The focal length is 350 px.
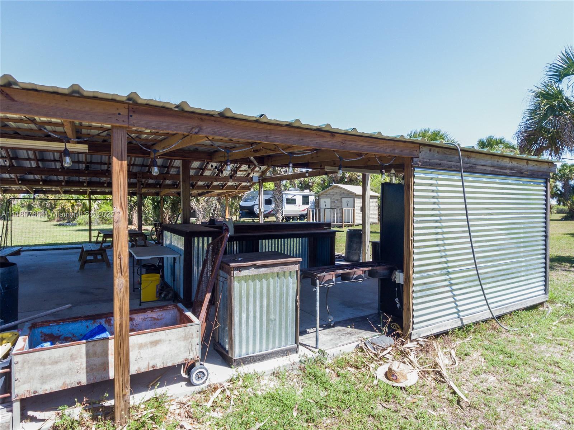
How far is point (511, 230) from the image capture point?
543 centimetres

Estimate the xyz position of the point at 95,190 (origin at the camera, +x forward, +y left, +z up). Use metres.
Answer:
(12.77, 7.06, 0.89)

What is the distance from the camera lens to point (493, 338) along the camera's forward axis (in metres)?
4.68

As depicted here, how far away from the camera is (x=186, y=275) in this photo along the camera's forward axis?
562 cm

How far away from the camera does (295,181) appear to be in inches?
1529

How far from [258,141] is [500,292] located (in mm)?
4486

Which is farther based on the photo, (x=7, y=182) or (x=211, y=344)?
(x=7, y=182)

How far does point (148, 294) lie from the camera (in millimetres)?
5875

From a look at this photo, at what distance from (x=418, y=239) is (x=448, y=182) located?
0.94 m

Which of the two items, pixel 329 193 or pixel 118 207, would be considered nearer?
pixel 118 207

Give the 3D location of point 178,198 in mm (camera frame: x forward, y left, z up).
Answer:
(18266, 5720, 851)

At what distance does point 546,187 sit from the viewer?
19.8 ft

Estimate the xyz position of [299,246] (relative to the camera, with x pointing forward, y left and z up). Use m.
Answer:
(7.36, -0.26, -0.68)

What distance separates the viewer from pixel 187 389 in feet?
10.4

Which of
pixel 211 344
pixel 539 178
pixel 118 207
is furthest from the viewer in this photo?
pixel 539 178

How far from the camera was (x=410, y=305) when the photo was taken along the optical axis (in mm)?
4344

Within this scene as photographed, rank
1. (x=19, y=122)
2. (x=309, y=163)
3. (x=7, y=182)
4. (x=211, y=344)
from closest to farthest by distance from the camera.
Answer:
(x=19, y=122) < (x=211, y=344) < (x=309, y=163) < (x=7, y=182)

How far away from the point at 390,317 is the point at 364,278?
905 mm

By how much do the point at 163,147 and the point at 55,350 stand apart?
107 inches

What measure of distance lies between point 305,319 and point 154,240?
885 centimetres

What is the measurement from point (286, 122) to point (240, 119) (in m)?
0.44

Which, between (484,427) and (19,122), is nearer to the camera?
(484,427)

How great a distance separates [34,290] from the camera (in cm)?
675
